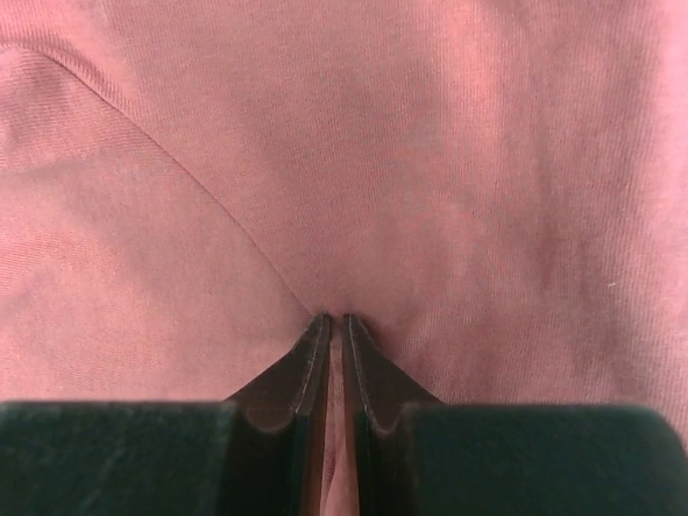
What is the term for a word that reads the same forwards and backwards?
A palindrome
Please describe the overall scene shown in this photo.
The photo is a close view of pink knit cloth that fills the background, with soft folds and a curved seam running from the upper left towards the centre. A dark gripper with pointed tips extends into view from the bottom edge, its tips close together near the seam.
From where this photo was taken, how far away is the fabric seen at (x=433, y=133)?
11.0 centimeters
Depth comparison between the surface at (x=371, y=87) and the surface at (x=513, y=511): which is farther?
The surface at (x=371, y=87)
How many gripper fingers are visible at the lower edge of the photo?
Two fingers
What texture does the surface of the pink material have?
Fine, ribbed knit lines
